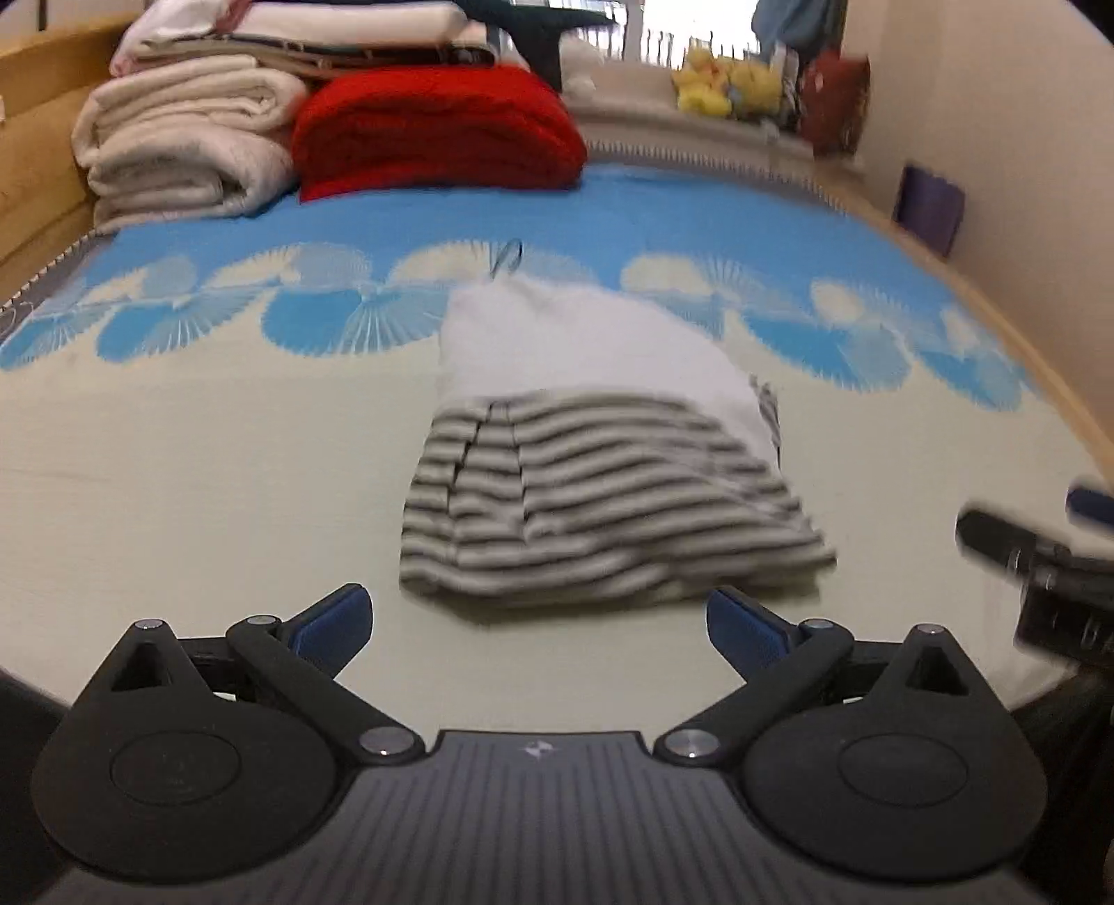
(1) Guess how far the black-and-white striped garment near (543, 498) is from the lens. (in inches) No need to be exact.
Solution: 12
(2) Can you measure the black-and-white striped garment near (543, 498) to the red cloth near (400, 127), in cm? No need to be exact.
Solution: 83
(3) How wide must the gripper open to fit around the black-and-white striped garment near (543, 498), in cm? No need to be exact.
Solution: 13
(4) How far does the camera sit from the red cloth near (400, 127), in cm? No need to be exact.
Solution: 77
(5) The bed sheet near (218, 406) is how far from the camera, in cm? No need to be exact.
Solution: 42
